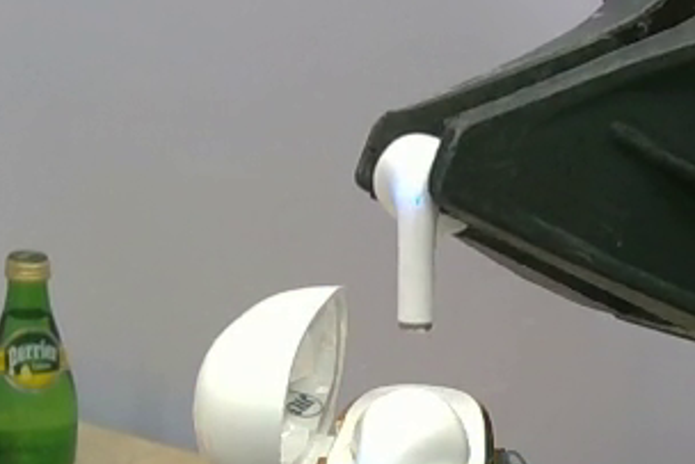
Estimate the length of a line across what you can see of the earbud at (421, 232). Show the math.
Actual span ≈ 2.5 cm
Edge pixels: (404, 138), (433, 295)
Span in the image = √((433 - 404)² + (295 - 138)²) = 160 px
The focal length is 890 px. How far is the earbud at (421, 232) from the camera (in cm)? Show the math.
Distance from the camera = focal length × actual span / span in the image = 890 × 2.5 / 160 = 13.9 cm
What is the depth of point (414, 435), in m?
0.109
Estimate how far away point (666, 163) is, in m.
0.156
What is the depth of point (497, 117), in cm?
13.6
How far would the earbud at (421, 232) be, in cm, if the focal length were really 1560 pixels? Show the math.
Distance from the camera = focal length × actual span / span in the image = 1560 × 2.5 / 160 = 24.4 cm
